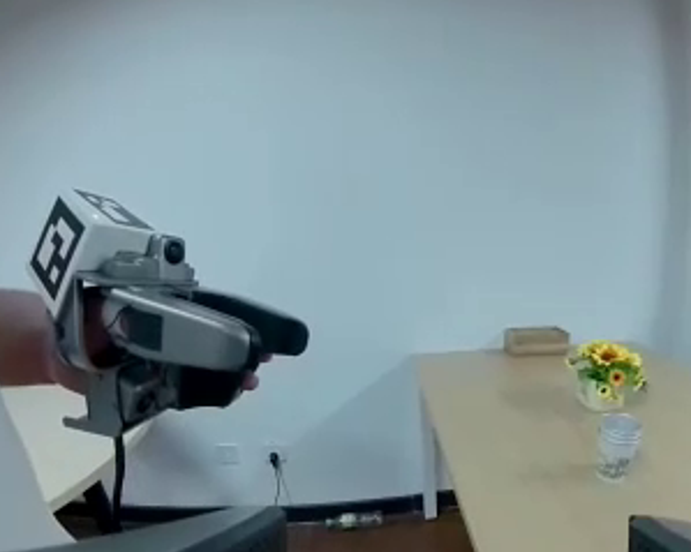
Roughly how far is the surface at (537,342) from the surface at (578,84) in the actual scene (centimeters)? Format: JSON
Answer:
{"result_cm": 106.1}
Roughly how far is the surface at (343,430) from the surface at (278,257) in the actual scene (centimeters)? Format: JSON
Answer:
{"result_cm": 70.4}
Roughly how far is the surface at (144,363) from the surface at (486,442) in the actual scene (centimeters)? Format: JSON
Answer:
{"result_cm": 61.8}
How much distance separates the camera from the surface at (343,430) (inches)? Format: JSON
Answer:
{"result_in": 51.6}
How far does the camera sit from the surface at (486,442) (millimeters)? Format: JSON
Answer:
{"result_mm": 604}
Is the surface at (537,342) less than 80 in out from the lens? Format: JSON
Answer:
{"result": true}
